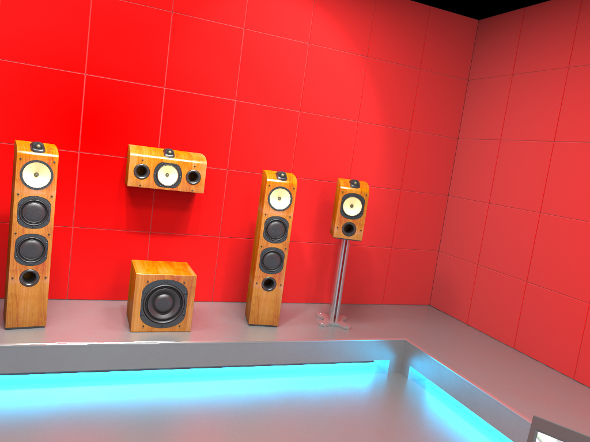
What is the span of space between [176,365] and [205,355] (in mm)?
174

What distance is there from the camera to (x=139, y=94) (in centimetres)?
341

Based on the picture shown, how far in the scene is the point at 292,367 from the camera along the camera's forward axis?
3.46 m

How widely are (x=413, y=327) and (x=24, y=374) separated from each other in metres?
2.63

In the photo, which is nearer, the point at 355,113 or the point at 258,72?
the point at 258,72

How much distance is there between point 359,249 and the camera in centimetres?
425

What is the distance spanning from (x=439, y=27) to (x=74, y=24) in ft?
9.08

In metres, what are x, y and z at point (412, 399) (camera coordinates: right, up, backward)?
(0.74, -1.13, -3.23)

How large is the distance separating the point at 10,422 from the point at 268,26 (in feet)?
9.49

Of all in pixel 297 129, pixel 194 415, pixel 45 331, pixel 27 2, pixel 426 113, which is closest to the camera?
pixel 194 415

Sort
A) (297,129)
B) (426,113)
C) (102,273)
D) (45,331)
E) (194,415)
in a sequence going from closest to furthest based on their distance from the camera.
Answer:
(194,415), (45,331), (102,273), (297,129), (426,113)

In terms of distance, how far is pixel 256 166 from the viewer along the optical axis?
12.5 feet

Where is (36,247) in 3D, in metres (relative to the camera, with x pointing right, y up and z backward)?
(-1.43, -0.15, -2.83)

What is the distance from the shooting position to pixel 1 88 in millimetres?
3114

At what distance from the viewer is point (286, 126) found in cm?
383

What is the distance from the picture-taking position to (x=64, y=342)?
2775mm

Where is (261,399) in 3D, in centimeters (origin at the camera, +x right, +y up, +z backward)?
(-19, -103, -296)

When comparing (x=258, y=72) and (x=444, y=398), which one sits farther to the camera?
(x=258, y=72)

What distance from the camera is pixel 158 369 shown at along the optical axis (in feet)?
10.4

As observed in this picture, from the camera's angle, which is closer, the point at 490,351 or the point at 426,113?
the point at 490,351

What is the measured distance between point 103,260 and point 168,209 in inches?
21.9

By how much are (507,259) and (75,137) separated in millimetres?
3163

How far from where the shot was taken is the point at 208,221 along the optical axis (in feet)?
12.2
